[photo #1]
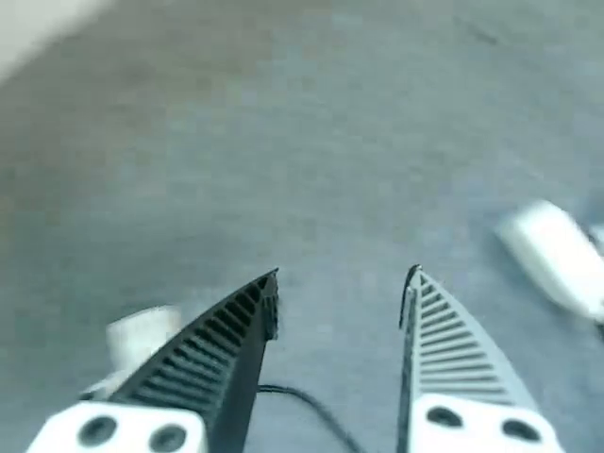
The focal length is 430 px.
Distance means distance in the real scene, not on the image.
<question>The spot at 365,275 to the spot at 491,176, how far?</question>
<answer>8.5 cm</answer>
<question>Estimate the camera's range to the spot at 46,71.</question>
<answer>29.6 cm</answer>
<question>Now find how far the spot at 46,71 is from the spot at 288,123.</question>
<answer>18.0 cm</answer>
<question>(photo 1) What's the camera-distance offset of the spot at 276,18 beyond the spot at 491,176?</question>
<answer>3.7 cm</answer>
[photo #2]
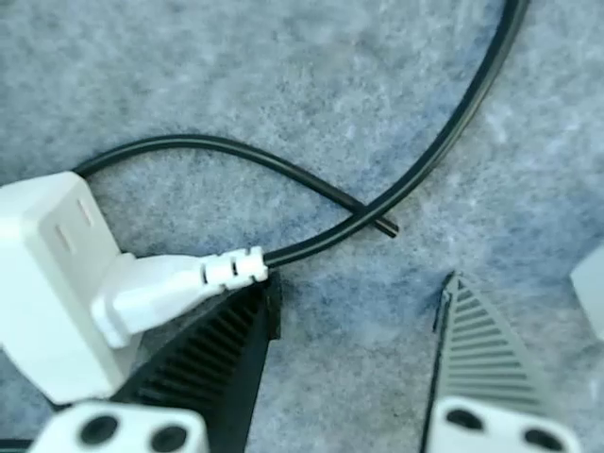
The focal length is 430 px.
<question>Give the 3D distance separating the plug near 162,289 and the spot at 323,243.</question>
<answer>4.3 cm</answer>
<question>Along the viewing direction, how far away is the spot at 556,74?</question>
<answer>10.0 cm</answer>
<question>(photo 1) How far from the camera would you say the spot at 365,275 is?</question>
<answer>23.7 cm</answer>
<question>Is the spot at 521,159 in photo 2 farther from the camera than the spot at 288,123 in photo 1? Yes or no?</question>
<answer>no</answer>
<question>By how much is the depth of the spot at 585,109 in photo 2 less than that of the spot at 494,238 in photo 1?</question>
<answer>12.3 cm</answer>
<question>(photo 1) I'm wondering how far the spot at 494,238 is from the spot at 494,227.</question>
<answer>0.5 cm</answer>
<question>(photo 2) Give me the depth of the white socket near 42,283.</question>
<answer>9.5 cm</answer>
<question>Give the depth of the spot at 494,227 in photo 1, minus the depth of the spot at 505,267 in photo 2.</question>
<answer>10.7 cm</answer>
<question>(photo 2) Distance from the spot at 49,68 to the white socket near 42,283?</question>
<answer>5.5 cm</answer>
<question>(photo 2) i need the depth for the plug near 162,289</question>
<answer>10.8 cm</answer>
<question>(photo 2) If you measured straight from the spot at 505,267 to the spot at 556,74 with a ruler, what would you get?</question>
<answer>5.0 cm</answer>
